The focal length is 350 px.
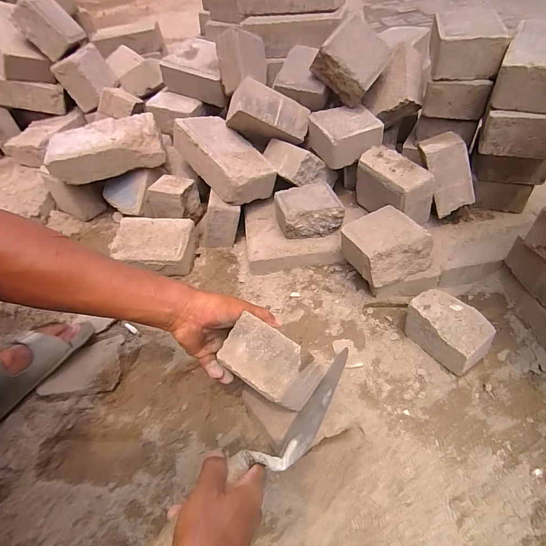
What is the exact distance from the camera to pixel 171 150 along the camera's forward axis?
0.81 meters

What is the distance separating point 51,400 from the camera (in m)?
0.51

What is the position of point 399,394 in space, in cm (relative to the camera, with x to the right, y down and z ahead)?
(18.4, 17.7, 49.0)

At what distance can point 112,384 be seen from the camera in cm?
52.9

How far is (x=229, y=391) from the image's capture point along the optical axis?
52.2 cm

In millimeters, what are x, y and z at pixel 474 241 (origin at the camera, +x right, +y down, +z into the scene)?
(345, -52, 585)

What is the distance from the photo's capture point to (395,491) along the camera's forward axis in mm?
406

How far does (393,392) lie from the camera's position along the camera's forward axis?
1.619 feet

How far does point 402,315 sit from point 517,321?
174 millimetres

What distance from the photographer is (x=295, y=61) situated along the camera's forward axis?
68.5cm

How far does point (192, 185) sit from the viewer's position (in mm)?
716

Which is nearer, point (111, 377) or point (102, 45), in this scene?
point (111, 377)

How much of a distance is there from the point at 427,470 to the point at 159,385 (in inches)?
15.30

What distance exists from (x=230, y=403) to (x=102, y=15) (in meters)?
2.37

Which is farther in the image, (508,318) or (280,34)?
(280,34)

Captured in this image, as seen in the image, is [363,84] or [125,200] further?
[125,200]

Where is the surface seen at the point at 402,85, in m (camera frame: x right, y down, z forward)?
(0.238, -0.338, 0.650)

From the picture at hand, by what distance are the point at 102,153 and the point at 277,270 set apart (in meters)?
0.40

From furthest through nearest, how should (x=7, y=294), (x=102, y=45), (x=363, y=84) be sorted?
(x=102, y=45), (x=363, y=84), (x=7, y=294)

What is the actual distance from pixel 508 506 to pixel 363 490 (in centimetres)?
16.4

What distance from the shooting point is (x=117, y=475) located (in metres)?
0.45

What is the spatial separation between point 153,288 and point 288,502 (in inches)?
11.91

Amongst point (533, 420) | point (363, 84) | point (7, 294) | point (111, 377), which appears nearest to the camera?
point (7, 294)
